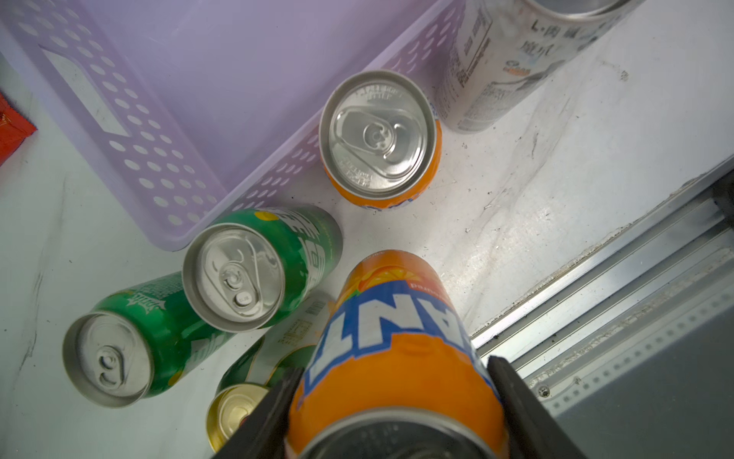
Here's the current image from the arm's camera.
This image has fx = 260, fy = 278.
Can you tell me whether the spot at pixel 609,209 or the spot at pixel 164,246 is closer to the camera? the spot at pixel 164,246
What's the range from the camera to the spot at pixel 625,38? 20.2 centimeters
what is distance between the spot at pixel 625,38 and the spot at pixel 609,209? 12.6 centimeters
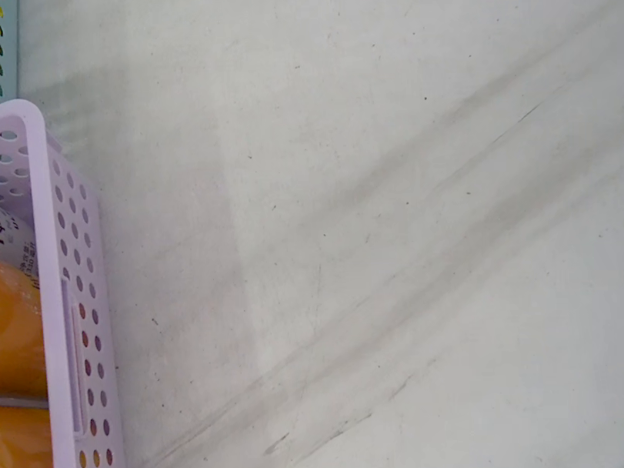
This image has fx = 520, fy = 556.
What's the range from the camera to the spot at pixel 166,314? 30.0 centimeters
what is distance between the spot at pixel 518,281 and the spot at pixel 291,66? 18.0 centimeters
